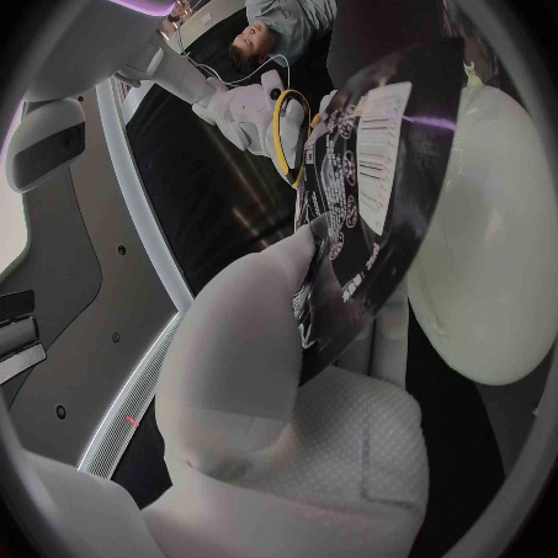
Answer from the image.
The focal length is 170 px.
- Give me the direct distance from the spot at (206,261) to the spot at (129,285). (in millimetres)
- 759 millimetres.
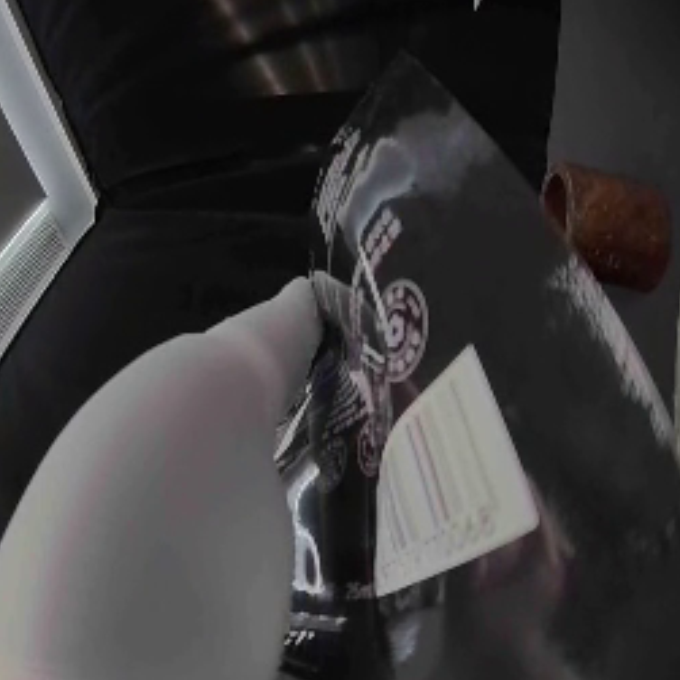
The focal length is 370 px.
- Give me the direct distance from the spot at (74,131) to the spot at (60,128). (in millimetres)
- 78 millimetres.
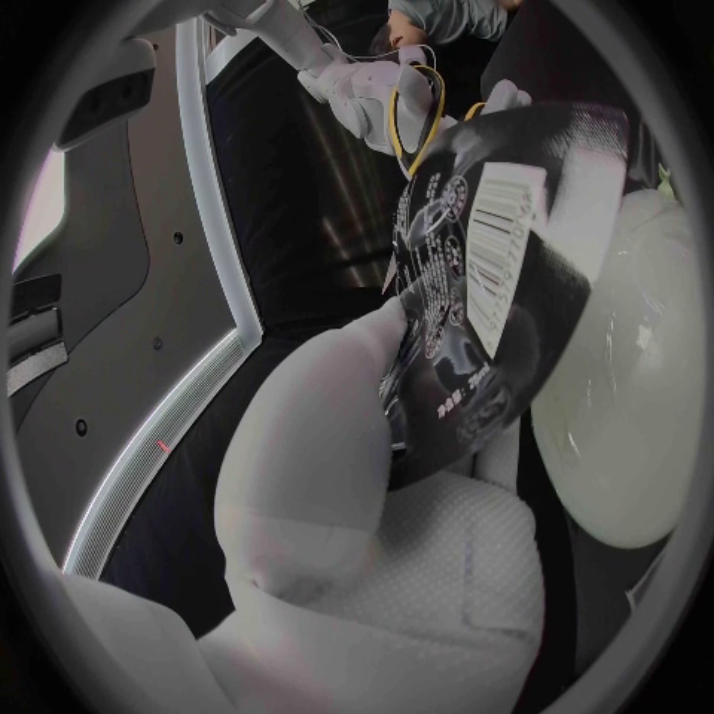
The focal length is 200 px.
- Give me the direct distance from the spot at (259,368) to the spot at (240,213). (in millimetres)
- 1044 millimetres.
